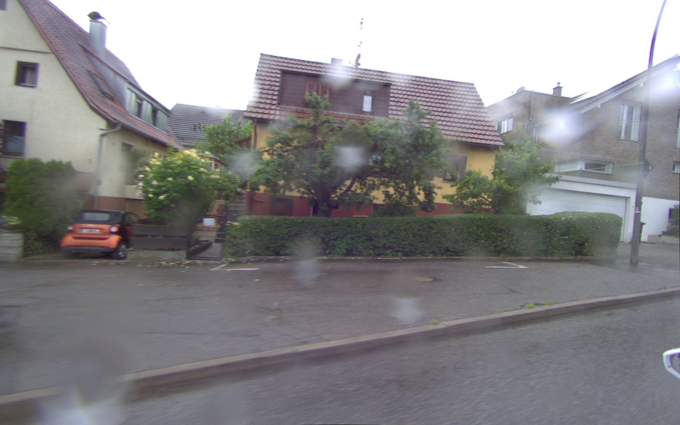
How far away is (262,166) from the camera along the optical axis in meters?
9.43

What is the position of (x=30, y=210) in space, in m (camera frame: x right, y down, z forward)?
(-9.21, -0.12, 10.29)

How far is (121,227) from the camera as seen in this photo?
10.9 m

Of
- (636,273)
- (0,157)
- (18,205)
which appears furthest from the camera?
(0,157)

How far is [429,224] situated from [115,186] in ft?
40.3

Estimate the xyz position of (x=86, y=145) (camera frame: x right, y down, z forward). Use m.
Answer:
(-9.47, -2.48, 12.92)

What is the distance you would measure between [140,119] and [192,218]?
8586 mm

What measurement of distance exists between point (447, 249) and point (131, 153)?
42.9ft

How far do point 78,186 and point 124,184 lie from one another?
1.81 meters

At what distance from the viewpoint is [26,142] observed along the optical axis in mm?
12734

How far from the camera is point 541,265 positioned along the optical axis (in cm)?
919

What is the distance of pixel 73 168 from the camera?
1147 cm

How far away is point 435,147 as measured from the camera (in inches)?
346

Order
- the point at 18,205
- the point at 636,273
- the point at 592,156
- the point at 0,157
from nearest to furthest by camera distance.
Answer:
the point at 636,273
the point at 18,205
the point at 0,157
the point at 592,156

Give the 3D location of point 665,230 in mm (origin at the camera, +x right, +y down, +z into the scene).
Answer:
(19068, 852, 20610)

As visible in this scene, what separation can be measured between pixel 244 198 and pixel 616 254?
47.6 feet

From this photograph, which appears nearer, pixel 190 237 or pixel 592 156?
pixel 190 237

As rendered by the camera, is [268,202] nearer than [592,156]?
Yes

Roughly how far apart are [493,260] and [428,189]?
9.08 ft

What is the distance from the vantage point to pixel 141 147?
566 inches

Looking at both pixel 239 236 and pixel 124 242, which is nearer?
pixel 239 236

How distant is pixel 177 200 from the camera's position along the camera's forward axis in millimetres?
10016

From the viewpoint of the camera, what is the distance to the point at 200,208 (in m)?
11.9
